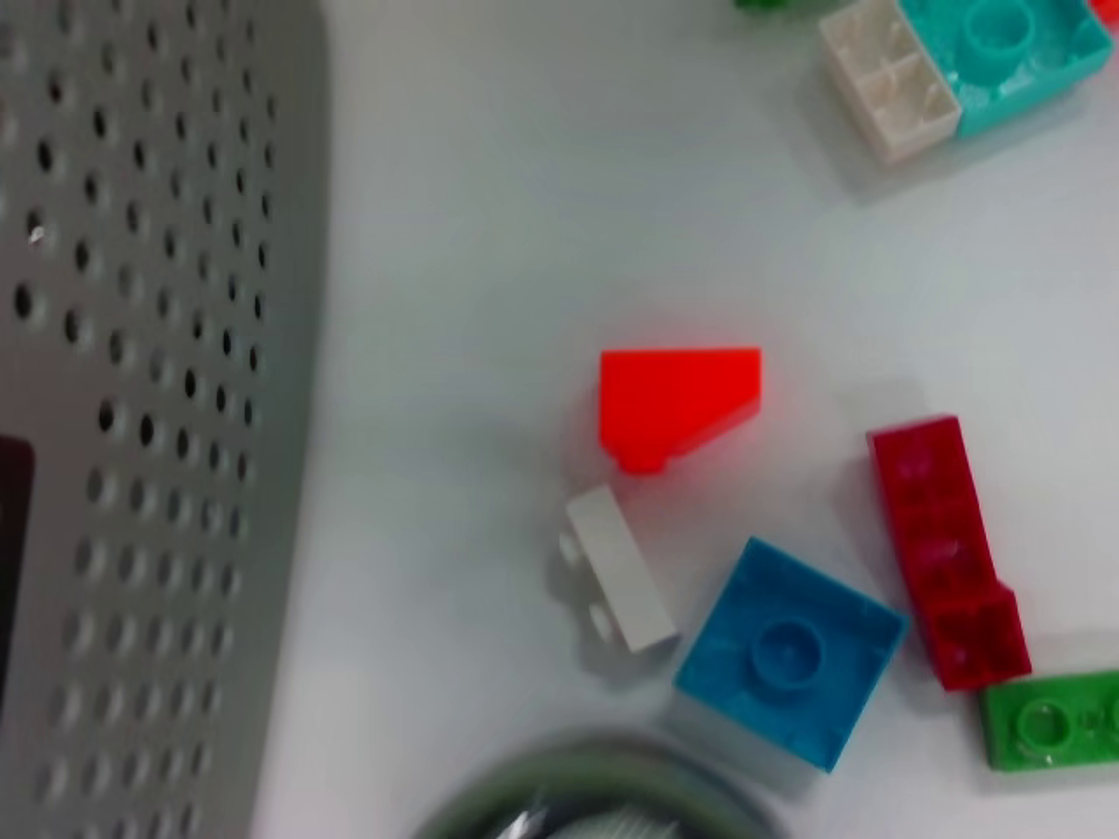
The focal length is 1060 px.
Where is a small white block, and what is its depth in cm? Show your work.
Location: (616, 568)
Edge pixels: (583, 492), (655, 642)
Span in pixels = sqrt((655 - 583)**2 + (642 - 492)**2) = 166 px
True span ~ 3.1 cm
Distance = focal length * true span / span in pixels = 1060 * 3.1 / 166 = 19.8 cm
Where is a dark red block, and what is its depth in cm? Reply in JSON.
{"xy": [946, 549], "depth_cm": 19.3}
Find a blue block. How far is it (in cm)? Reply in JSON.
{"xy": [789, 652], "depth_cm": 19.5}
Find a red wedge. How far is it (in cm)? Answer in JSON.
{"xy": [677, 401], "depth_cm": 20.2}
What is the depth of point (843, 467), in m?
0.208
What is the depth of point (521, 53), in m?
0.243
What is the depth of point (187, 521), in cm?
17.5
